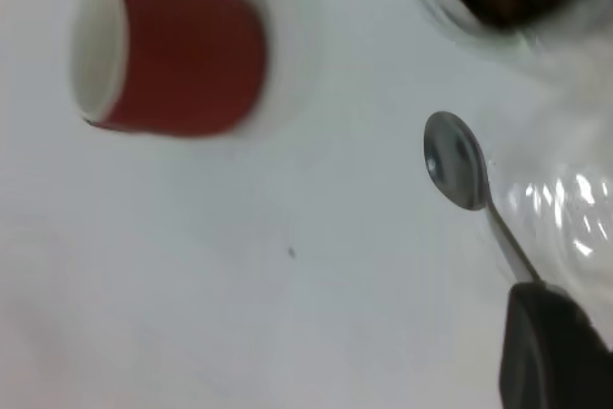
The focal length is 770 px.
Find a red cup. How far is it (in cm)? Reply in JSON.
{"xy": [169, 47], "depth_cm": 39.0}
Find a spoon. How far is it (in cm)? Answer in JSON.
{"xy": [452, 150], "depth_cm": 20.1}
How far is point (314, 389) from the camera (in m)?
0.390
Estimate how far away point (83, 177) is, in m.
0.637
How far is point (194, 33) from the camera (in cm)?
40.0
